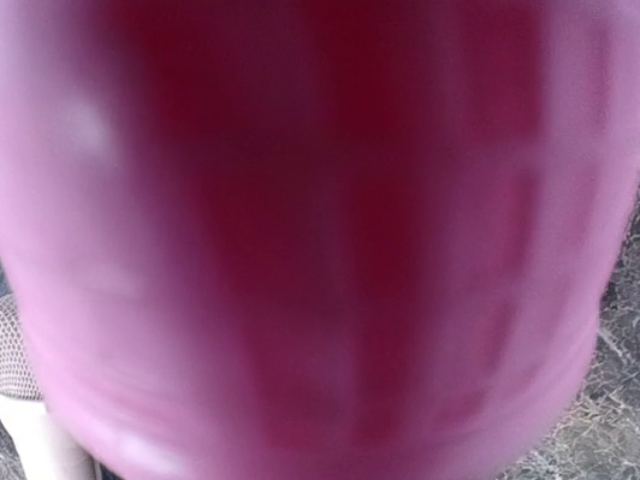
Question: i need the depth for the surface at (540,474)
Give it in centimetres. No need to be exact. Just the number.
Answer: 12

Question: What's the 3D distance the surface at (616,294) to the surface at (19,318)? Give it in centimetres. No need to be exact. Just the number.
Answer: 20

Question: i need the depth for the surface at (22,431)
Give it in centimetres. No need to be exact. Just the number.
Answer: 11

